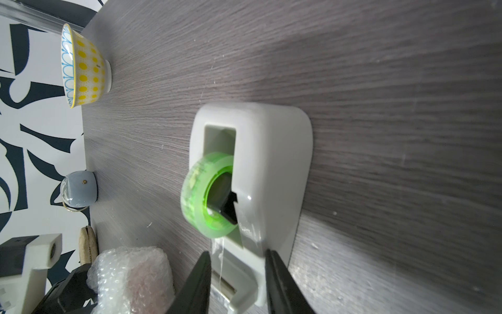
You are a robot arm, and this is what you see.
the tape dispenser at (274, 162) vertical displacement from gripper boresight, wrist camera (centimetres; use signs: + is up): +5.0
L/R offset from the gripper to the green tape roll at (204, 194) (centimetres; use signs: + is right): -2.1
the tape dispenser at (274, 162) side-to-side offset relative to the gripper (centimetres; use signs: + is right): +1.3
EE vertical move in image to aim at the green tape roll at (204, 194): up
